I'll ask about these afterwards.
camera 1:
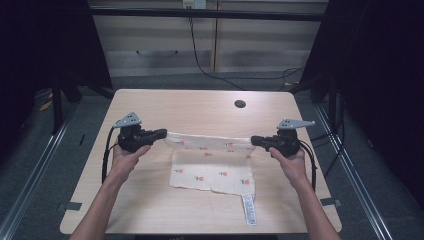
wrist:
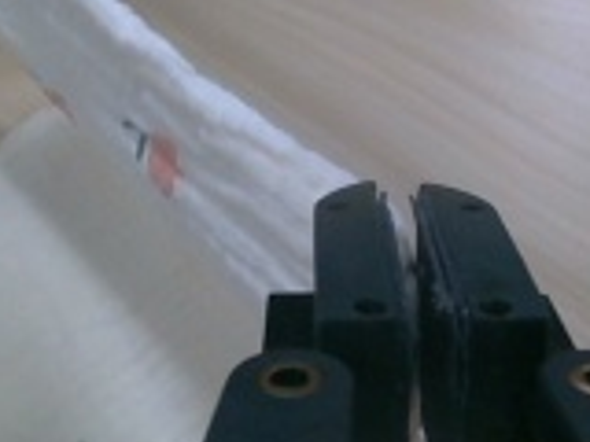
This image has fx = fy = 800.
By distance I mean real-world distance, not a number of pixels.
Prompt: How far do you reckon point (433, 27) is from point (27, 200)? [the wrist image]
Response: 183 mm

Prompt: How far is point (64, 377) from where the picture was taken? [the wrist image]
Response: 258 mm

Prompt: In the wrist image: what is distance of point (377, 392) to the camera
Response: 78 mm

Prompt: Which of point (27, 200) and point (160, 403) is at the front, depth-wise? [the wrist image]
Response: Point (160, 403)

